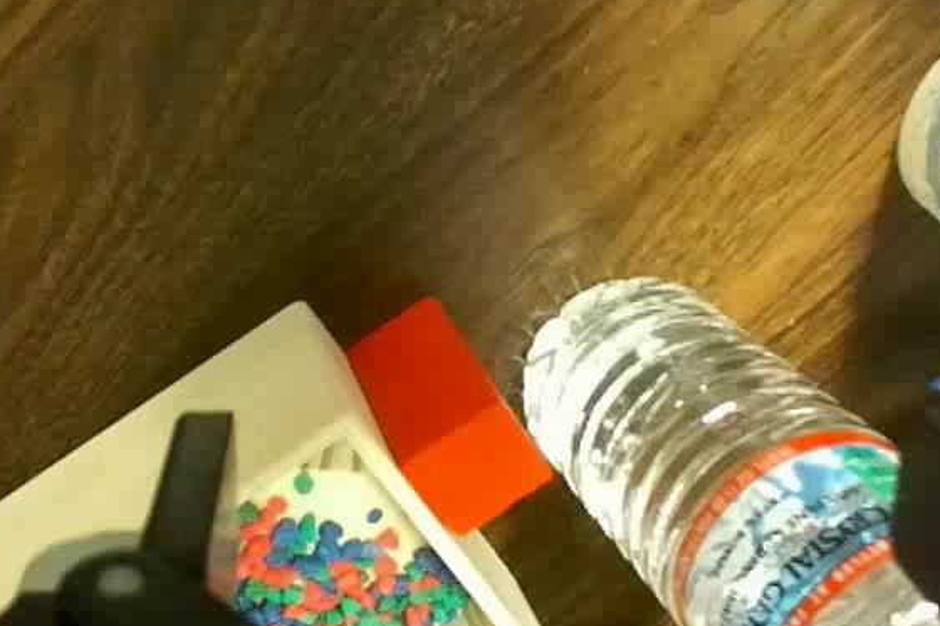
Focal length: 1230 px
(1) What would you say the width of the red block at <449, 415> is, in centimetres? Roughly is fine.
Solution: 3 centimetres.
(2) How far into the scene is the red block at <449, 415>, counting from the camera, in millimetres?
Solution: 301 millimetres.
